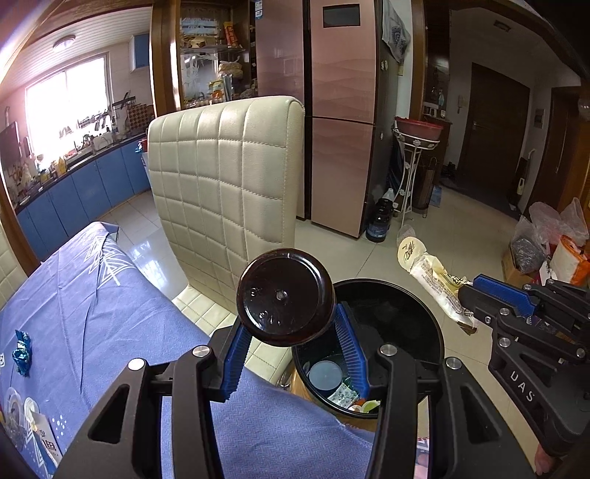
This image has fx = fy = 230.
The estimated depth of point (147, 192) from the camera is 2.492 metres.
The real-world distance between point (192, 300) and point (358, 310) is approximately 0.481 metres.
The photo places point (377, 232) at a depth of 1.494 metres.
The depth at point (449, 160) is 2.791 metres.
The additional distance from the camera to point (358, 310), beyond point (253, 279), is 0.282 metres.
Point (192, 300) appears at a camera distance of 0.616 metres.
